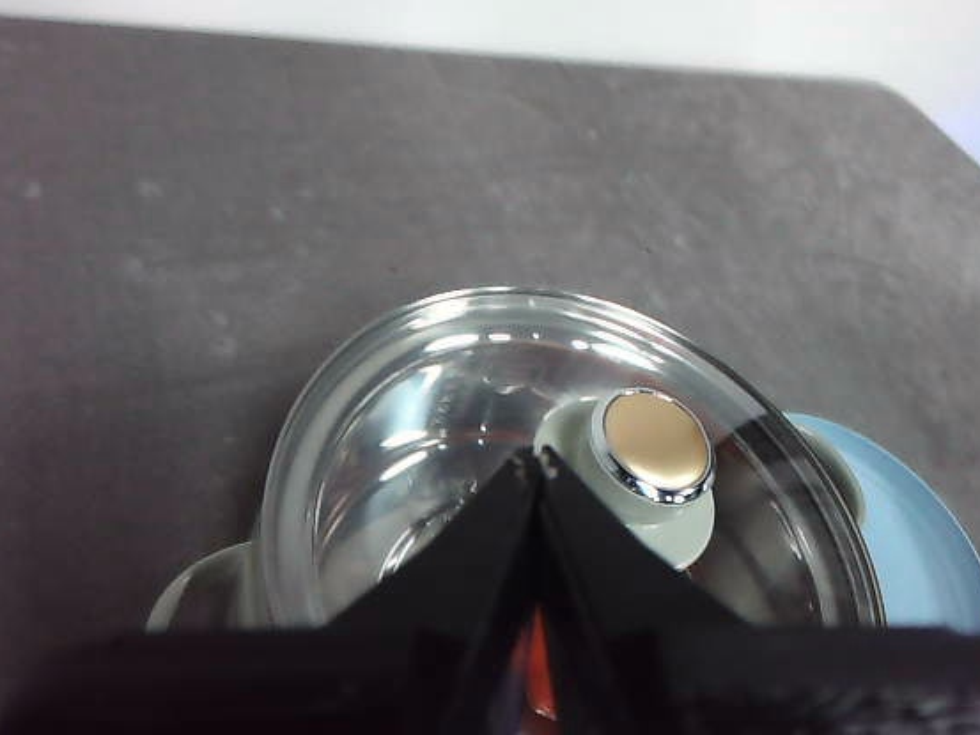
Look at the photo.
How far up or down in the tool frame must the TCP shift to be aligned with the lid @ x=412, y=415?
93 mm down.

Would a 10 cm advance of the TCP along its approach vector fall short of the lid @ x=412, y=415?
Yes.

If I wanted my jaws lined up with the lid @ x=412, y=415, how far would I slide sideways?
53 mm left.

